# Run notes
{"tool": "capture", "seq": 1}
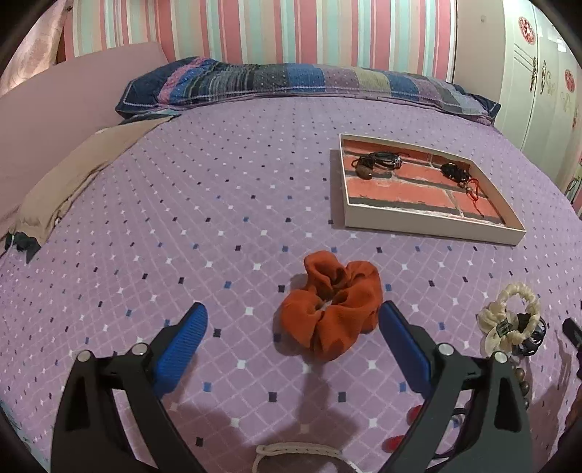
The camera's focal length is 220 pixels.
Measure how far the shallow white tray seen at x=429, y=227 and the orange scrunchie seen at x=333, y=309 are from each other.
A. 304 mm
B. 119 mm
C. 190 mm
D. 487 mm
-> C
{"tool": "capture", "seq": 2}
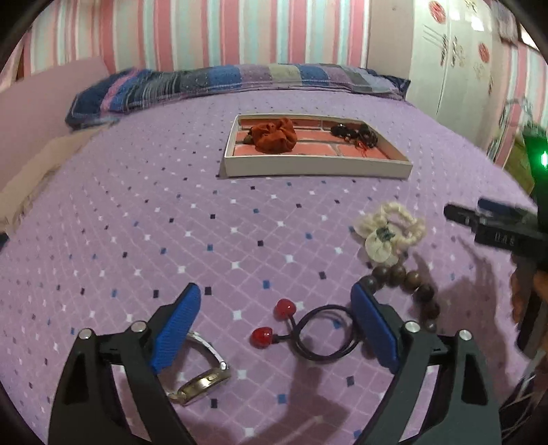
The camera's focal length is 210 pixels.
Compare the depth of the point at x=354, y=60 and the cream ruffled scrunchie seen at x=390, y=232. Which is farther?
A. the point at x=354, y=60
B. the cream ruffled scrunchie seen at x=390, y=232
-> A
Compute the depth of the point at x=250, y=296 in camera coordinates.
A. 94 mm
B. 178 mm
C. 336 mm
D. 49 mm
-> B
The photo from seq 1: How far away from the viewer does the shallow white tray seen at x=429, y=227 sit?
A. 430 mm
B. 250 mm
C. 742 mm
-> B
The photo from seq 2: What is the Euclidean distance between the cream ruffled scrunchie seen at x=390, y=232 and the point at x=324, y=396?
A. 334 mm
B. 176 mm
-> B
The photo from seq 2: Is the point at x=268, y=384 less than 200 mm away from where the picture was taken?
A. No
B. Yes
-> B
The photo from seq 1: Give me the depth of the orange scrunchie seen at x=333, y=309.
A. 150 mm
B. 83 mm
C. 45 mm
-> A
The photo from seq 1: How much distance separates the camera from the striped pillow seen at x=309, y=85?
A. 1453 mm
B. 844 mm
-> B
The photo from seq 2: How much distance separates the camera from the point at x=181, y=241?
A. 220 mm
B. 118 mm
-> A
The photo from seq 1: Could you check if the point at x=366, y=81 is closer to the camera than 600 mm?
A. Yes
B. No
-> B
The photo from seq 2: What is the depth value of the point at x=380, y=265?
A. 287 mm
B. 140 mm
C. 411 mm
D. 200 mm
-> D
